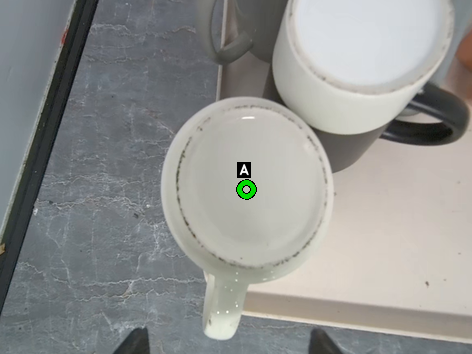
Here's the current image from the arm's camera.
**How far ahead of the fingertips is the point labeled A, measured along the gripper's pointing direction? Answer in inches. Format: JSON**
{"result_in": 1.9}

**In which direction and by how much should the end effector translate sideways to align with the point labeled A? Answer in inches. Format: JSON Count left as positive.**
{"left_in": -0.4}

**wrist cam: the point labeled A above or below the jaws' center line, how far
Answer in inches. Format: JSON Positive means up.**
{"up_in": 1.2}

